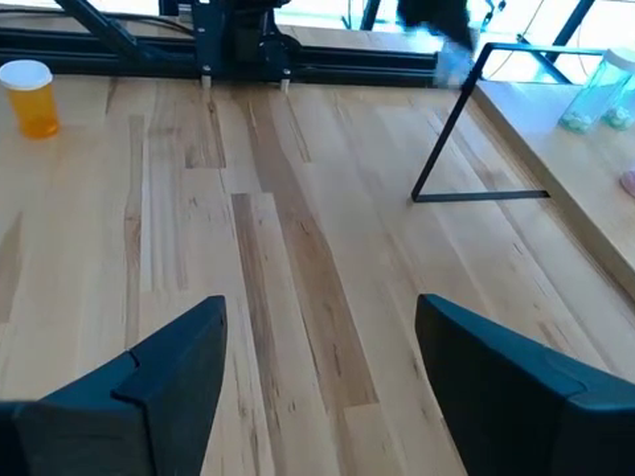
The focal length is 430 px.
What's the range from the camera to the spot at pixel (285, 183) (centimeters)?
46.2
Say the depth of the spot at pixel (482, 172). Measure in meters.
0.552
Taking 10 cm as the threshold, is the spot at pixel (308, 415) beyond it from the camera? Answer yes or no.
yes
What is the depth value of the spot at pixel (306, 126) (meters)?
0.538
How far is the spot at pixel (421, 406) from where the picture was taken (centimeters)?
33.0
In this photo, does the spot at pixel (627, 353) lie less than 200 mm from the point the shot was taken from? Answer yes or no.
no
